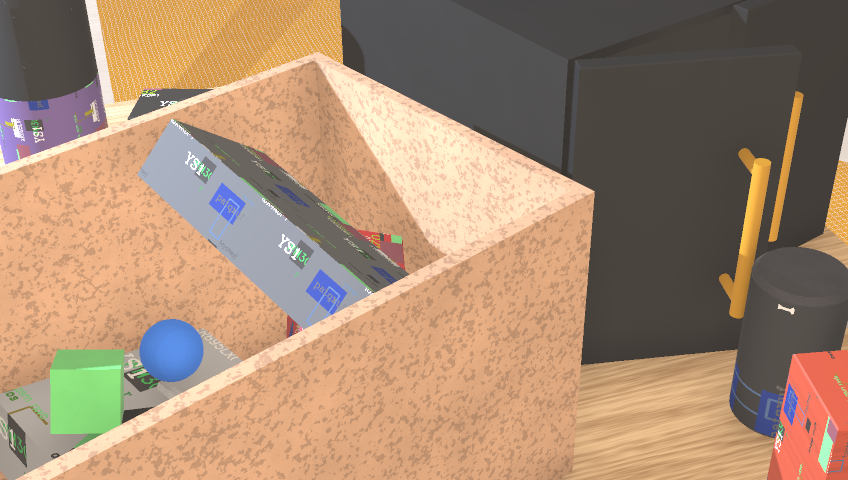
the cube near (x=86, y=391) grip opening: 4cm
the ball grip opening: 4cm
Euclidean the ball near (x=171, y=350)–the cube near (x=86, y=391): 7cm
